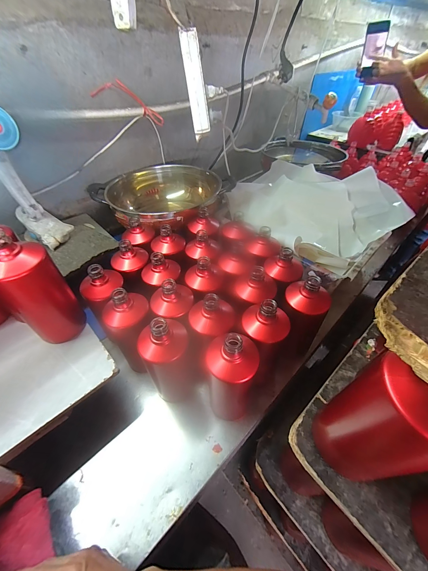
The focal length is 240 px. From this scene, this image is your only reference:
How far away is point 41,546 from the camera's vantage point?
303 millimetres

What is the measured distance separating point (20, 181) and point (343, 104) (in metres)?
1.814

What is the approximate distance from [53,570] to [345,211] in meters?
0.893

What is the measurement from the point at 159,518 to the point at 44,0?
986 mm

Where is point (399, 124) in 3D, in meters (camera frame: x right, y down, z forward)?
(0.891, -0.776, 1.143)

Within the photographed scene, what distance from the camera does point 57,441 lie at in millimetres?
392

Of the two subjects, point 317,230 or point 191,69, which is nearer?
point 191,69

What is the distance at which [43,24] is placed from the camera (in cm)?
49.4

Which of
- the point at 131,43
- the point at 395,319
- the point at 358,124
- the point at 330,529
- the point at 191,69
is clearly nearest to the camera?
the point at 395,319

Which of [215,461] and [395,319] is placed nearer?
[395,319]

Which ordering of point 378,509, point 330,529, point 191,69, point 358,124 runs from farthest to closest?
point 358,124 > point 191,69 > point 330,529 > point 378,509

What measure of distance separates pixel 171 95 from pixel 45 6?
0.333 metres

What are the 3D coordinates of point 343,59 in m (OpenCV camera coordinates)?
(0.690, -1.198, 1.261)

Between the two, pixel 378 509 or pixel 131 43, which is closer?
pixel 378 509

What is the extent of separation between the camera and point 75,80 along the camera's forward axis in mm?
567

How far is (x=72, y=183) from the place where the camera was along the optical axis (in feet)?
2.246

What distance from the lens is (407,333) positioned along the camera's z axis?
0.480 feet

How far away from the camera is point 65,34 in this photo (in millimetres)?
521

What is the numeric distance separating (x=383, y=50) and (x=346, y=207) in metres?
0.766

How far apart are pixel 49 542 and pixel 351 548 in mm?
455

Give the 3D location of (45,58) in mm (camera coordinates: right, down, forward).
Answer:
(-368, -494, 518)

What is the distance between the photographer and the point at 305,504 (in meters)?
0.423

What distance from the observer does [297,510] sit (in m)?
0.416
